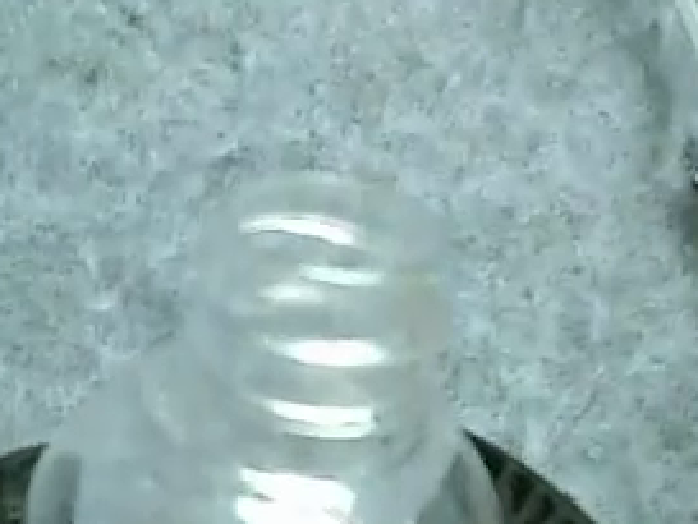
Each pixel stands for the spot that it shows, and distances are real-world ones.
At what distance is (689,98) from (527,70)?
32 millimetres

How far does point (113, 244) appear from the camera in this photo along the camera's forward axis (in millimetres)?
202

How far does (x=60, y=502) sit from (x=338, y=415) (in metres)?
0.030

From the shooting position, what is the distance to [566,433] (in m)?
0.219

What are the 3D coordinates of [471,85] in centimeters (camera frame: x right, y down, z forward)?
(2.2, -3.3, 21.6)

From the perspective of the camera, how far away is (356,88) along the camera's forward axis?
0.694 feet

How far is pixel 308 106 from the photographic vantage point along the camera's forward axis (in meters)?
0.210

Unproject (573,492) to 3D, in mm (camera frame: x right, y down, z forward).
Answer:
(41, 43, 219)

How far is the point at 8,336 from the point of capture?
19.8cm

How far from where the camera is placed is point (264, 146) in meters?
0.208

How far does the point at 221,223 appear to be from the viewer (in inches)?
8.10

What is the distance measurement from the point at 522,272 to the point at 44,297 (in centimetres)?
8.8

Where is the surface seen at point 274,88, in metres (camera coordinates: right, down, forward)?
(-0.013, -0.032, 0.208)

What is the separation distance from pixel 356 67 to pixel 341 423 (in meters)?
0.105

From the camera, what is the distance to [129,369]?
20.2 centimetres

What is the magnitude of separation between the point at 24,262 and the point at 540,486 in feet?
0.370

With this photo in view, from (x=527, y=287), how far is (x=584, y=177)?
0.91 inches

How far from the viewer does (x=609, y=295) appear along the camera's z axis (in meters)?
0.221
